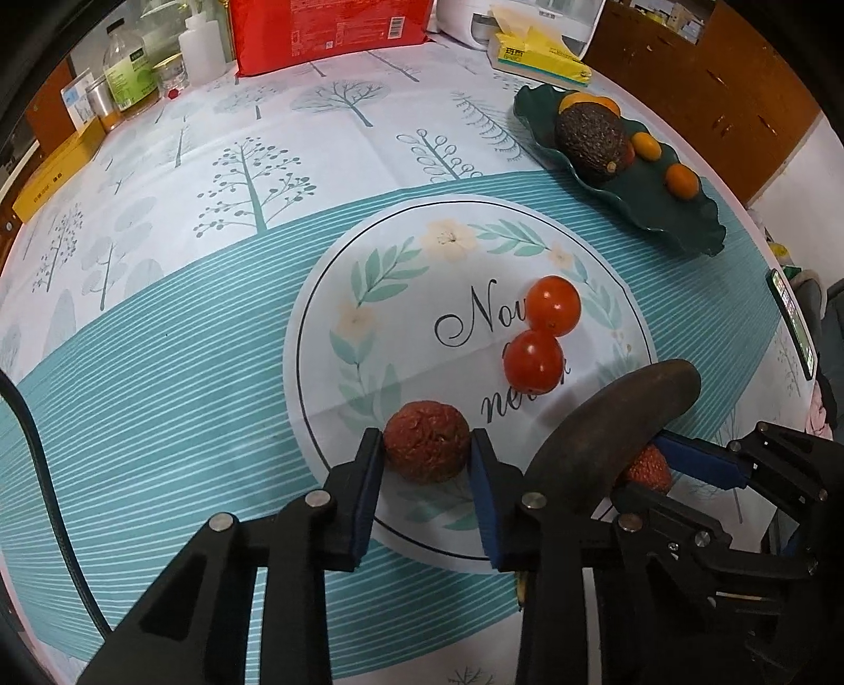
Width of the rough dark red lychee please.
3.0cm
Looking at this photo, what's the depth of the rough dark red lychee?
10.7cm
